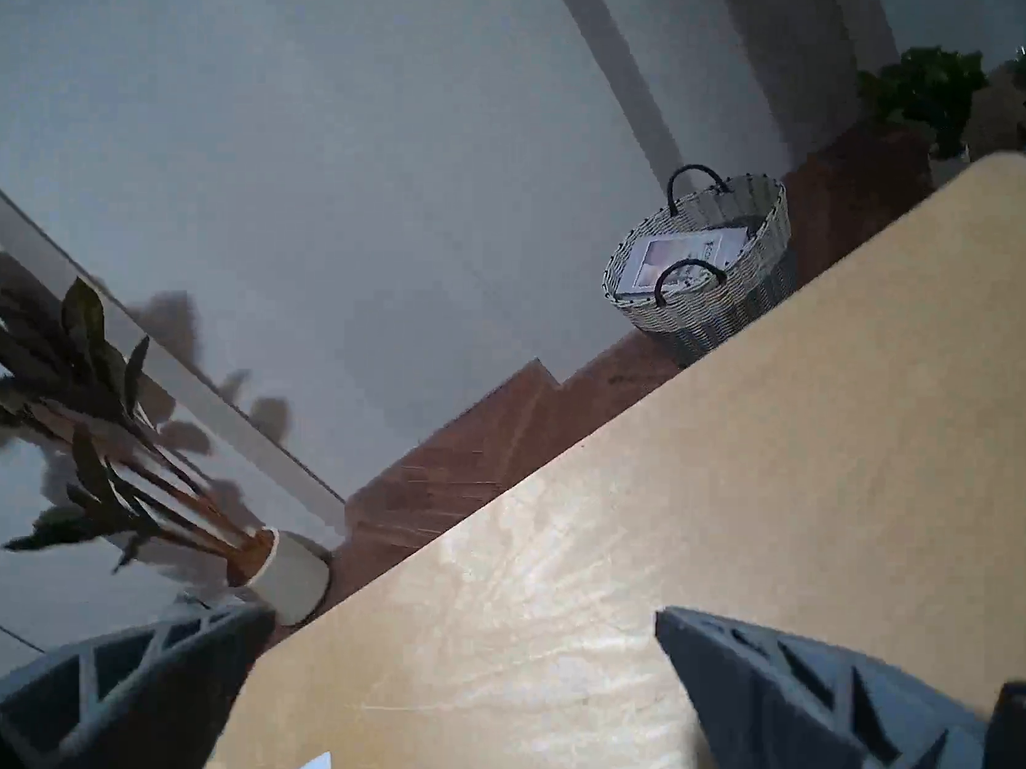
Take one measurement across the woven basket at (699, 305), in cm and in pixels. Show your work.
Actual size ≈ 41.4 cm
Opposite edges: (648, 333), (777, 180)
Size in the image = √((777 − 648)² + (333 − 180)²) = 200 px
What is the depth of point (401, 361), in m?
1.79
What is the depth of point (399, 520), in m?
1.75
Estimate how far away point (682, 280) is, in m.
1.14
